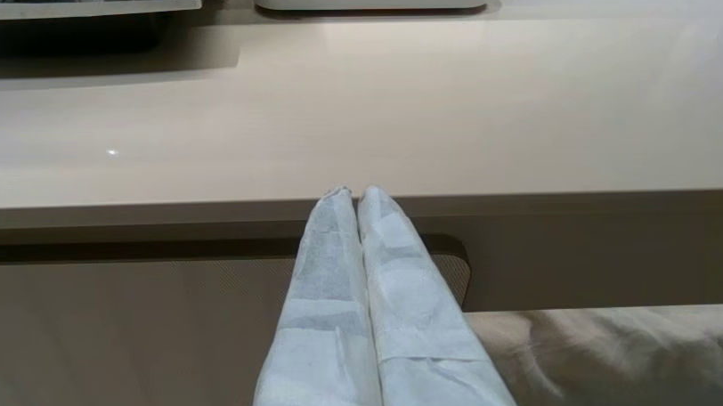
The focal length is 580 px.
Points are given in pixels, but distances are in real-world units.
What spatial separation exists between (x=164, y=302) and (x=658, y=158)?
286 mm

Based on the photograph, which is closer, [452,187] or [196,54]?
[452,187]

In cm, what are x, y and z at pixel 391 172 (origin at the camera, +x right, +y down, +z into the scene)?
(1.5, -1.6, 30.9)

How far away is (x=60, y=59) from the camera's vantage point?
393 mm

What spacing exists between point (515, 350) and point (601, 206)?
1.139 feet

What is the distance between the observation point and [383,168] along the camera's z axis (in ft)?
1.024

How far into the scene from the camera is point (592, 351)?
63.8 cm

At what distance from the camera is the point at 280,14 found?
0.466m

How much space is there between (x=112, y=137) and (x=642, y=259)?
0.314 meters

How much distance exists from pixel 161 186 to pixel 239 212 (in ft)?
0.142

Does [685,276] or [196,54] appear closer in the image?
[685,276]

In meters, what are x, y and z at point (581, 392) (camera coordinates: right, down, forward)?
(0.243, 0.210, 0.648)

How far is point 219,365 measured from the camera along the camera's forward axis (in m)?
0.361

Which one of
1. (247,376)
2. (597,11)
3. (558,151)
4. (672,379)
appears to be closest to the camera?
(558,151)

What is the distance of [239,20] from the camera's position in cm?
45.4

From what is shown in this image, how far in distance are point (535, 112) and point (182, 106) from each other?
8.55 inches

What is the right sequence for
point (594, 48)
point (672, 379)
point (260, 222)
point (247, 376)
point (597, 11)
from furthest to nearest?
1. point (672, 379)
2. point (597, 11)
3. point (594, 48)
4. point (247, 376)
5. point (260, 222)

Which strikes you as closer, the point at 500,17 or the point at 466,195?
the point at 466,195

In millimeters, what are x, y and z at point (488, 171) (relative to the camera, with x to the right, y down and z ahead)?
(67, -16, 315)

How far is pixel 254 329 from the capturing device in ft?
1.116

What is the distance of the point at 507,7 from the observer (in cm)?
49.1

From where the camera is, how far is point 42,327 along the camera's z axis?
0.324m

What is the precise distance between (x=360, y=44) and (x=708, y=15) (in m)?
0.284
